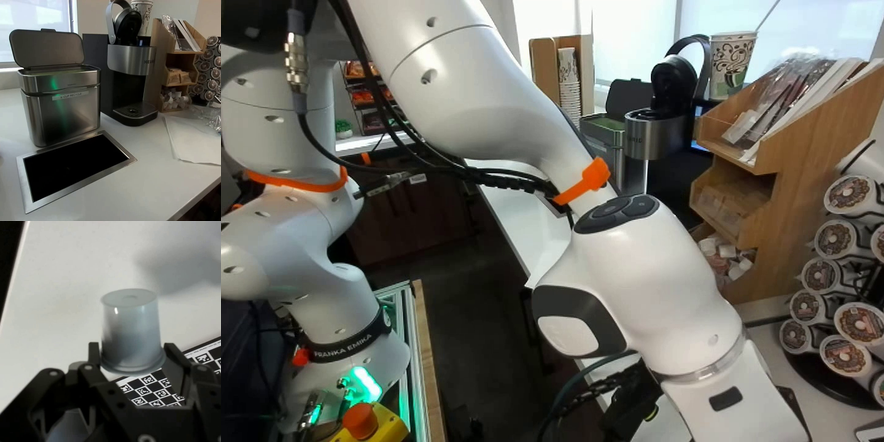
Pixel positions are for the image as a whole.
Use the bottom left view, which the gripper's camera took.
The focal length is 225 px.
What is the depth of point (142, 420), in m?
0.08
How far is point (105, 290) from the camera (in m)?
0.19
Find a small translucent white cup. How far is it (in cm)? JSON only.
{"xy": [131, 328], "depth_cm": 13.8}
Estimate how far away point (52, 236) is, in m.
0.15
